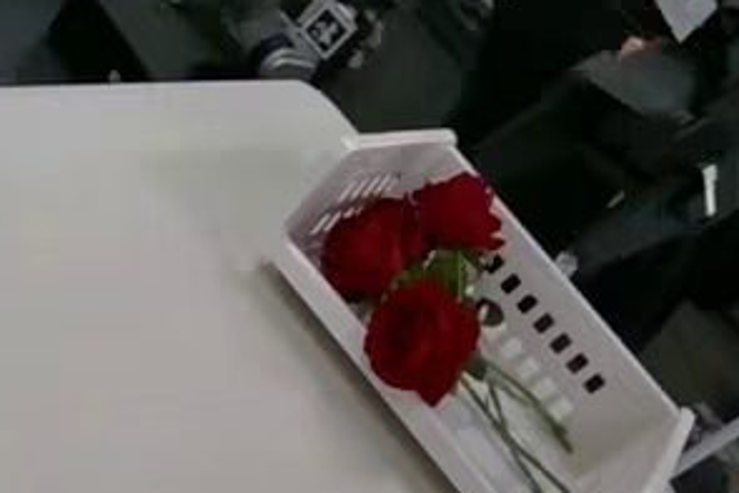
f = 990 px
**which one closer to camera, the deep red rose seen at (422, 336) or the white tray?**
deep red rose

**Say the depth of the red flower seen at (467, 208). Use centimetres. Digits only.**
84.2

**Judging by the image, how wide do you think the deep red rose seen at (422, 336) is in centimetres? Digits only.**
8.0

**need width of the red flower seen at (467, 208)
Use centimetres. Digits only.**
5.9

